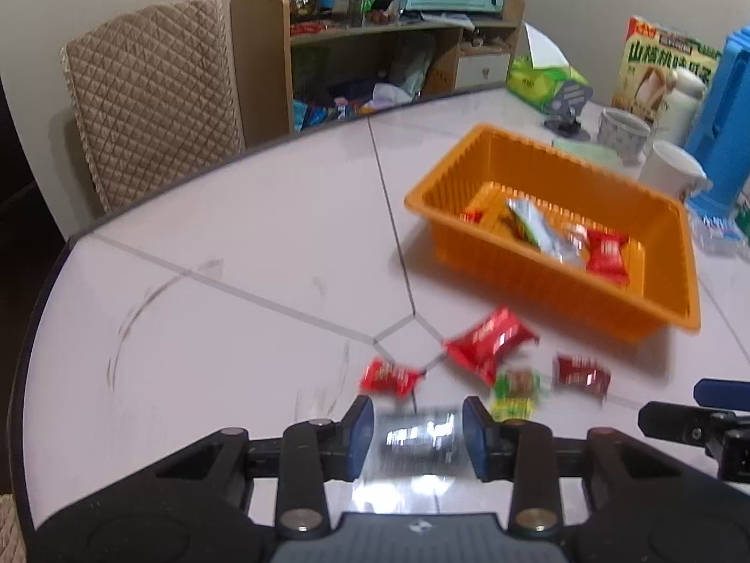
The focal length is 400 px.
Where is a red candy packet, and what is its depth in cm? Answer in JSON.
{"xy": [479, 351], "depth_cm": 29.1}
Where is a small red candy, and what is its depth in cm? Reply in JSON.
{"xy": [390, 378], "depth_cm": 27.6}
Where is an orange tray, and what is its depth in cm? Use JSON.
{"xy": [491, 166], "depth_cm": 46.8}
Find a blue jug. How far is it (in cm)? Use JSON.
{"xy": [743, 137], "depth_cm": 41.1}
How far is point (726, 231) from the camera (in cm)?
44.6
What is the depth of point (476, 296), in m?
0.361
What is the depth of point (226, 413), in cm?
26.4
